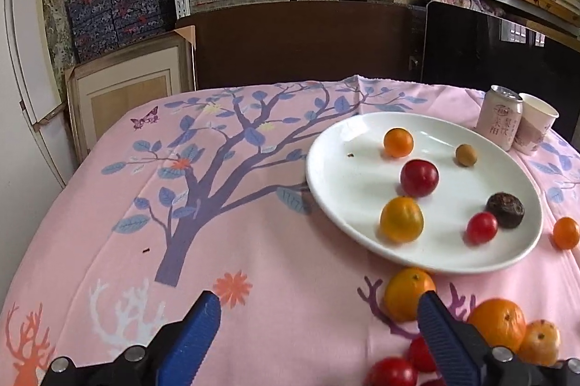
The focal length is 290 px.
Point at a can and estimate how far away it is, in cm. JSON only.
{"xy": [501, 105], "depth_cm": 32.7}
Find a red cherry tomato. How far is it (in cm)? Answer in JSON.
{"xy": [483, 225], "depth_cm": 22.8}
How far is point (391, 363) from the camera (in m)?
0.154
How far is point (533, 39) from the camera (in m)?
0.774
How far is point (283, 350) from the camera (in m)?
0.185
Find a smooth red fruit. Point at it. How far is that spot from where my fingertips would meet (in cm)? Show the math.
Where the fingertips would meet: pixel (317, 295), depth ≈ 13.1 cm
Smooth red fruit: pixel (420, 176), depth ≈ 26.6 cm
Ahead = object depth - fingertip depth = 26.6 - 13.1 = 13.5 cm
Right of the fingertips ≈ 9.9 cm
Down from the fingertips ≈ -7.7 cm
Straight-line distance = √(ahead² + right² + down²) = √(13.5² + 9.9² + (-7.7)²) = 18.4 cm
